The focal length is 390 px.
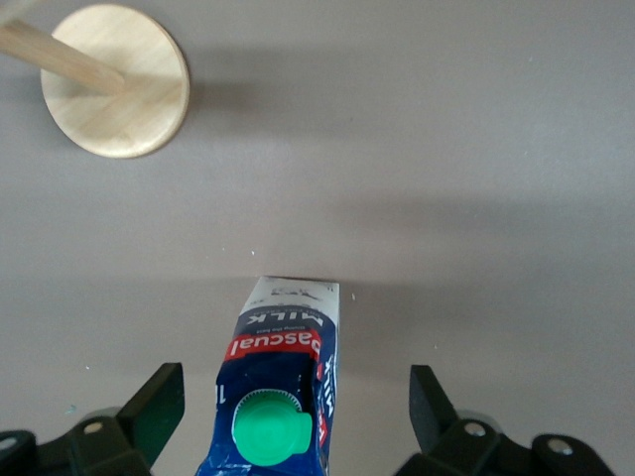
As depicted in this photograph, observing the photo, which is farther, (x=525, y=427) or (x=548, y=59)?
(x=525, y=427)

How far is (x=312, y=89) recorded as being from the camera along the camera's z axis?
33.4 cm

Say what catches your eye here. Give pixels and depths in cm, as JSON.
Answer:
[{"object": "green cap", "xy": [265, 433], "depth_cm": 17.0}, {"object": "carton", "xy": [277, 396], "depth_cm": 17.4}]

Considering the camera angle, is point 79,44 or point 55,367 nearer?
point 79,44

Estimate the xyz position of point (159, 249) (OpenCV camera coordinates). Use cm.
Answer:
(-15.2, 0.7, 36.0)

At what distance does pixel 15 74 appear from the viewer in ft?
1.101

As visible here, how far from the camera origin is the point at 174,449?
396 mm

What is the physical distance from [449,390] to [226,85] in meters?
0.356

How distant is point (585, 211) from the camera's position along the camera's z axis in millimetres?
348

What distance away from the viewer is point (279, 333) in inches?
8.23

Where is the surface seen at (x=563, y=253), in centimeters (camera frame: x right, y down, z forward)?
(22.5, 1.0, 35.5)

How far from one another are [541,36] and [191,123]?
1.018ft

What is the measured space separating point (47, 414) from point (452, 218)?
1.473 feet

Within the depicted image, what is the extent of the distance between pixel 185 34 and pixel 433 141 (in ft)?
0.769

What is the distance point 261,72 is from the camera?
13.09 inches

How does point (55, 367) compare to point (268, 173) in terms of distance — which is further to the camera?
point (55, 367)

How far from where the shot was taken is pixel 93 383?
38.4 centimetres

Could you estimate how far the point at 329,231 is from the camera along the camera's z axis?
35.5 cm
